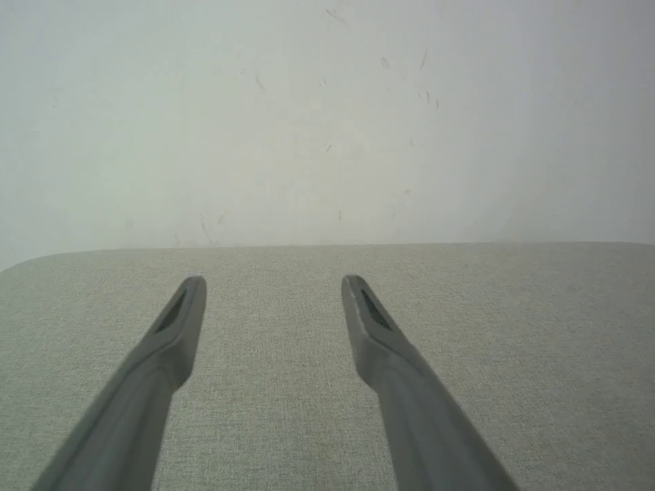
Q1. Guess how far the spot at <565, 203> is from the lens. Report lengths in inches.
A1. 28.2 inches

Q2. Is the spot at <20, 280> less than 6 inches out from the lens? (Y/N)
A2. N

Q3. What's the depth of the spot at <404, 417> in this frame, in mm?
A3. 66 millimeters

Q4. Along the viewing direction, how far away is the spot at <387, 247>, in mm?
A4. 498 millimeters

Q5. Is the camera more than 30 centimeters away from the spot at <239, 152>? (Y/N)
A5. Y

